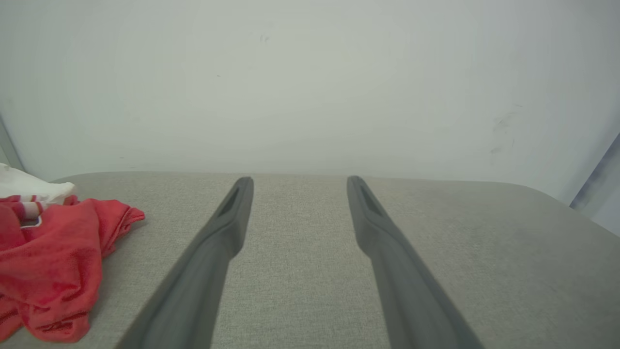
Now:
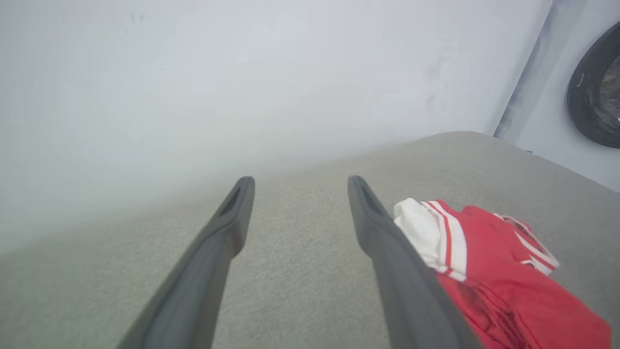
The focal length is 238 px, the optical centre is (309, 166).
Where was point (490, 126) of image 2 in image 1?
[565, 195]
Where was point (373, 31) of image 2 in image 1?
[445, 78]
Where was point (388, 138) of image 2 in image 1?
[442, 178]
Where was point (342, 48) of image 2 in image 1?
[413, 87]
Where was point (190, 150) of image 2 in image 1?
[271, 141]
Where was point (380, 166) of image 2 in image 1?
[424, 188]
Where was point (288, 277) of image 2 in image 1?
[324, 230]
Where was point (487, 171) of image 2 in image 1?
[530, 218]
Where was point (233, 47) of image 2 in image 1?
[325, 71]
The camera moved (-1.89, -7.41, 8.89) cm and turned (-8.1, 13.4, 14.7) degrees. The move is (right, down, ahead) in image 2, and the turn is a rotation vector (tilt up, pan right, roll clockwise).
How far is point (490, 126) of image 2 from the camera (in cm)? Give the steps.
In image 1: (565, 195)
Lens distortion: too large to triangulate
Estimated depth ≈ 100.7 cm
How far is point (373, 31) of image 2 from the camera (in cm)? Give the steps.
In image 1: (445, 78)
Lens distortion: small
Without the rotation = (445, 78) rotated by (8.1, -13.4, -14.7) degrees = (357, 23)
Disparity in x = 357 - 373 = -16 px
Pixels from centre = 357 - 309 = 48 px
Depth = (focal length · move right - pixels from centre · move ahead) / disparity = (238 · (-1.89) - 48 · 8.89) / (-16) = (-449.82 - 426.72) / (-16) = -876.54 / (-16) = 54.8 cm
